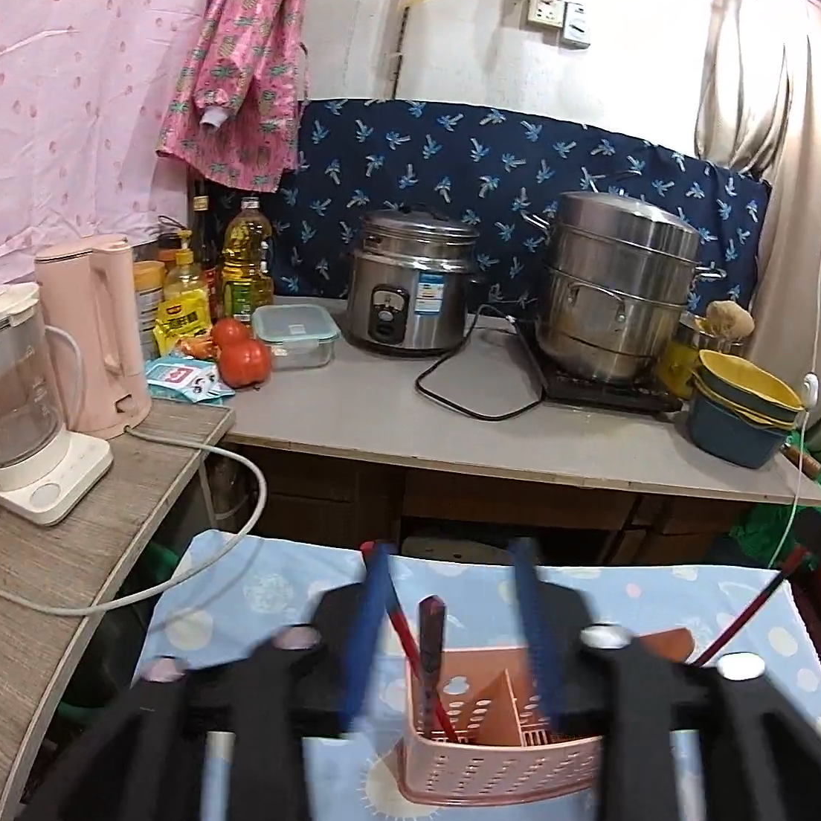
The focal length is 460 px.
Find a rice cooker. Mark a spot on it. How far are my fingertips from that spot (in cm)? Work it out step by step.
Where the fingertips would meet: at (449, 550), depth ≈ 13.1 cm
Rice cooker: at (413, 269), depth ≈ 76.4 cm
Forward = object depth - fingertip depth = 76.4 - 13.1 = 63.3 cm
Right of the fingertips ≈ -6.3 cm
Down from the fingertips ≈ -31.7 cm
Straight-line distance = sqrt(forward^2 + right^2 + down^2) = sqrt(63.3^2 + (-6.3)^2 + (-31.7)^2) = 71.1 cm
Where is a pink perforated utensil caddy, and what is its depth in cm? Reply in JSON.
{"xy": [509, 759], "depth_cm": 20.1}
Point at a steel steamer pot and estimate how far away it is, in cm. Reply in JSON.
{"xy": [620, 262], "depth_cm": 66.9}
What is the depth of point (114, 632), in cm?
43.5
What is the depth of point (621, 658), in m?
0.07
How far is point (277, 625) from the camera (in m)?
0.38
